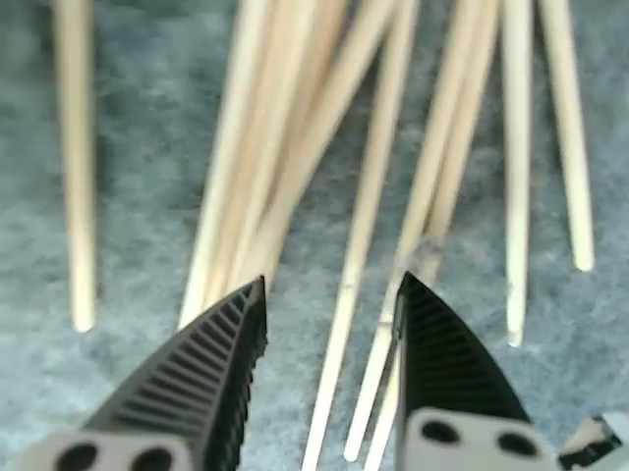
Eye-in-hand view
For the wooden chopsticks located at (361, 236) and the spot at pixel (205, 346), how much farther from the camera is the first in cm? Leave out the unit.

4.0

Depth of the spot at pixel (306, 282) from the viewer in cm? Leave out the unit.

14.8

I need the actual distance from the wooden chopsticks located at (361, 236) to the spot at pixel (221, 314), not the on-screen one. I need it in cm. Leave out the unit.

5.3

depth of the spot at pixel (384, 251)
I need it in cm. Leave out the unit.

14.6

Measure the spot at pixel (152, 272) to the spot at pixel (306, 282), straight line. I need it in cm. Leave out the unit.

4.9

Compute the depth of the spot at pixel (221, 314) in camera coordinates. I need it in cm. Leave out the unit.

11.1

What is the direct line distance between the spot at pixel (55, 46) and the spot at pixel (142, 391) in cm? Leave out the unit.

7.9

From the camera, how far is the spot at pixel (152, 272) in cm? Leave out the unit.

13.9

